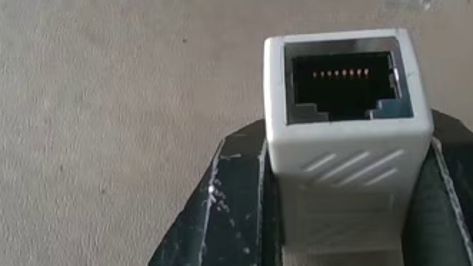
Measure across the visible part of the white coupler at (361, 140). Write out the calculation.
Physical span ≈ 2.0 cm
Endpoints: (268, 147), (430, 136)
Span in pixels = sqrt((430 - 268)^2 + (147 - 136)^2) = 162 px
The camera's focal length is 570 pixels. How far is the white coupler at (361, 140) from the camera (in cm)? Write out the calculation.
Depth = focal length * physical span / span in pixels = 570 * 2.0 / 162 = 7.0 cm
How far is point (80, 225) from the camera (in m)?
0.10
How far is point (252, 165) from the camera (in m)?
0.07
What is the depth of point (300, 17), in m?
0.13
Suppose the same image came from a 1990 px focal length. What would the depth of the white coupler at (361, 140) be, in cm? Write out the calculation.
Depth = focal length * physical span / span in pixels = 1990 * 2.0 / 162 = 24.6 cm
